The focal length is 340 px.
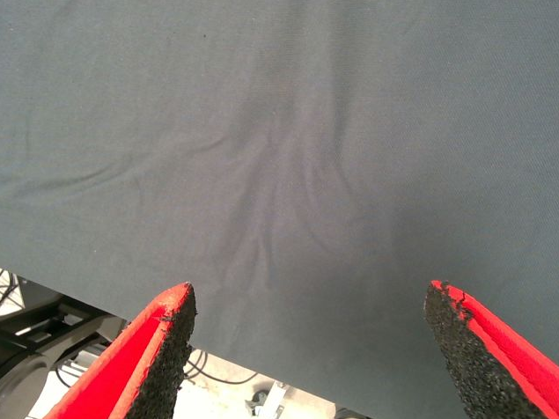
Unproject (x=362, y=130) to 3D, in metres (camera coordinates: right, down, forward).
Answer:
(0.047, -0.045, 0.194)

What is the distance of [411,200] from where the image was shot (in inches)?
7.89

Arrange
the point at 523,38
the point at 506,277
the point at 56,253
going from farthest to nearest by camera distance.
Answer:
1. the point at 56,253
2. the point at 506,277
3. the point at 523,38

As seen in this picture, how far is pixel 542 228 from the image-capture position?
19.7 centimetres

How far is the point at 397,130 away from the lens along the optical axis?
0.193m

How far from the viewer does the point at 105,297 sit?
0.230 m

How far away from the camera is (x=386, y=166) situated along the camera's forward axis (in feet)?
0.649

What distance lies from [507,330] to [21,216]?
0.878 feet

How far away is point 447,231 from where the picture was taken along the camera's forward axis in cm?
20.2

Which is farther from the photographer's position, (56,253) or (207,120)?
(56,253)

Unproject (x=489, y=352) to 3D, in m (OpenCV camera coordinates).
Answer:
(0.044, 0.030, 0.069)

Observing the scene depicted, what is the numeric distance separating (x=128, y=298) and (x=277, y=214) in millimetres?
118

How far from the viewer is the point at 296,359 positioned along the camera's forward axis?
0.750 ft

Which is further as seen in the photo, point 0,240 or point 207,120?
point 0,240

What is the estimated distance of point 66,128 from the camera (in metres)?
0.208

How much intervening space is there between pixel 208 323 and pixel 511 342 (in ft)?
0.634

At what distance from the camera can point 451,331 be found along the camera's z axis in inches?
3.26

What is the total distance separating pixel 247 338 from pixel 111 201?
0.127 meters

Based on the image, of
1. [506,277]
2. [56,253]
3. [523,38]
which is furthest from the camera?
[56,253]

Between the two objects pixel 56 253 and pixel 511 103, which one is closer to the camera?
pixel 511 103

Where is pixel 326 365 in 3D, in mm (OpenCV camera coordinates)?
(32, 106, 227)

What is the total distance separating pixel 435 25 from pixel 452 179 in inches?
3.29

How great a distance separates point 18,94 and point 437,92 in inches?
9.71
